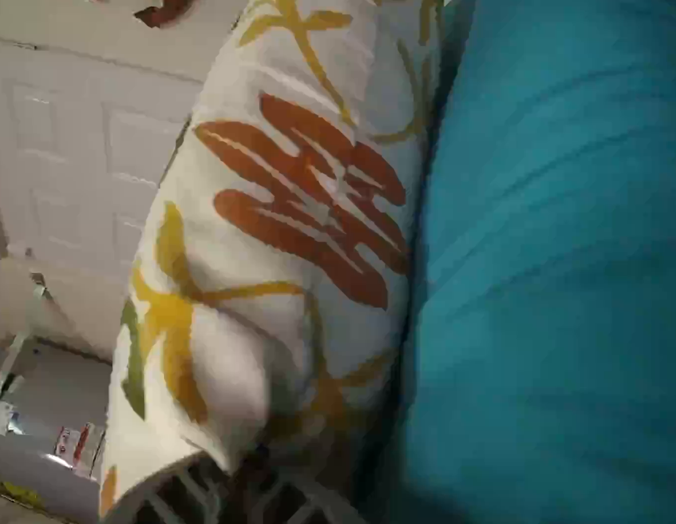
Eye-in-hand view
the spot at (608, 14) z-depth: 13 centimetres
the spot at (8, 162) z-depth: 128 centimetres
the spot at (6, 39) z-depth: 99 centimetres
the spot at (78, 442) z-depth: 148 centimetres
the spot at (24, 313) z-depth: 175 centimetres
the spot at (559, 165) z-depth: 12 centimetres
